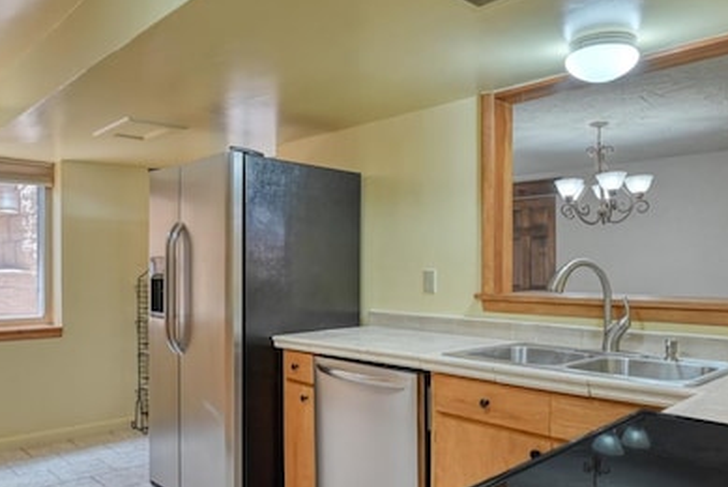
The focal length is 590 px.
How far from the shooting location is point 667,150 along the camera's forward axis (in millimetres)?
5174

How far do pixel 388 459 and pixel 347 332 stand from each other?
798mm

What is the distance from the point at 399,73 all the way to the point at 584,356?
1358 millimetres

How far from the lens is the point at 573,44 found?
2.09m

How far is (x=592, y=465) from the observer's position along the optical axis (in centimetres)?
101

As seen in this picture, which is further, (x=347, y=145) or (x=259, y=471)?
(x=347, y=145)

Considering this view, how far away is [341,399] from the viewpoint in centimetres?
250

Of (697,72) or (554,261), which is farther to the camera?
(554,261)

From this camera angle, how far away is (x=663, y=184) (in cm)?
554

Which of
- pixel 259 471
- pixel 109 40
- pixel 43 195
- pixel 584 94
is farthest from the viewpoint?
pixel 43 195

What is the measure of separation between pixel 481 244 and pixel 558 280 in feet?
1.89

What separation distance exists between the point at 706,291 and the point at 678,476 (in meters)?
4.97

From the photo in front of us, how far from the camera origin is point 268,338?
2811mm

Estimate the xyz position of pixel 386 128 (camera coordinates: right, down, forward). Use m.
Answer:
(0.12, -0.62, 3.23)

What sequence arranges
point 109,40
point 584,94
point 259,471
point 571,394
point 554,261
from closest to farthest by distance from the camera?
point 571,394
point 109,40
point 259,471
point 584,94
point 554,261

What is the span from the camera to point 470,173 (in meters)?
2.85

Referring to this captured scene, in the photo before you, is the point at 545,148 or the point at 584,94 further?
the point at 545,148

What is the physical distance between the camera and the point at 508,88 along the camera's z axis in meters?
2.67

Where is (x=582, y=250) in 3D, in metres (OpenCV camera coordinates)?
(2.33, 0.08, 6.30)

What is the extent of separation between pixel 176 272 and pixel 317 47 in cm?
145

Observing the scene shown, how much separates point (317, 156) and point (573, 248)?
3756mm

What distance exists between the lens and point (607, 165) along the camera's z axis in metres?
5.65

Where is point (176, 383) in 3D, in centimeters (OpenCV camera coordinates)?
(-98, 73, 304)
